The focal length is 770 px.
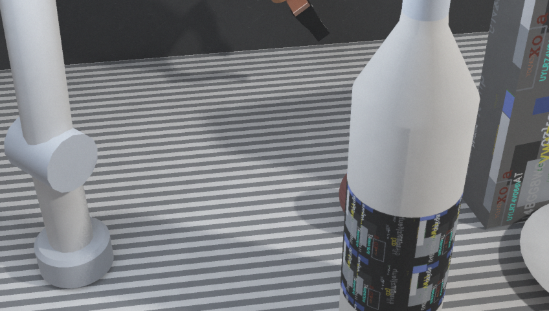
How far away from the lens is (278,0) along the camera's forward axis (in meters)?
0.839

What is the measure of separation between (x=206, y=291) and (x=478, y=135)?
299 mm

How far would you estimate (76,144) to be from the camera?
0.628 m

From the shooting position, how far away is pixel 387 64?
1.656 feet

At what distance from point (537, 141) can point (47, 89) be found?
43.6 centimetres

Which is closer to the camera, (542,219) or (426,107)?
(426,107)

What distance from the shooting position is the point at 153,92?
0.968 metres

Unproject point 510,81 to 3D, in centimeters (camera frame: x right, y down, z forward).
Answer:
(20.6, -6.4, 66.8)

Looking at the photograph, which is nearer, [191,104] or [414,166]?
[414,166]

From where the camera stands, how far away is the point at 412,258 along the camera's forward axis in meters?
0.572

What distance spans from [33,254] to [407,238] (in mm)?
378

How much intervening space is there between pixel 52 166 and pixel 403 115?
28.9 cm

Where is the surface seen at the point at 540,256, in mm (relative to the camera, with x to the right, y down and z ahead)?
(248, 94, 714)

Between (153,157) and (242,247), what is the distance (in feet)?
0.587

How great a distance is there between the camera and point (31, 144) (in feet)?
2.043

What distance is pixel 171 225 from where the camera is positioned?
2.529 feet

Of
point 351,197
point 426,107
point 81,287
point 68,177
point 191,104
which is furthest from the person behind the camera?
point 191,104

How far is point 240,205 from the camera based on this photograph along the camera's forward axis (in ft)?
2.606

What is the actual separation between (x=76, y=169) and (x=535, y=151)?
1.361ft

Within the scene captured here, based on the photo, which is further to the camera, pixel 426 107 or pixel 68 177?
pixel 68 177

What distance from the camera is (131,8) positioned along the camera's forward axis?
98.9cm

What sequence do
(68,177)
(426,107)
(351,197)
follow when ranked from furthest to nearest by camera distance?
(68,177) → (351,197) → (426,107)

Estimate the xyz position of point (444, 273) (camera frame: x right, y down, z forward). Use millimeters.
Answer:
(134, 93, 605)
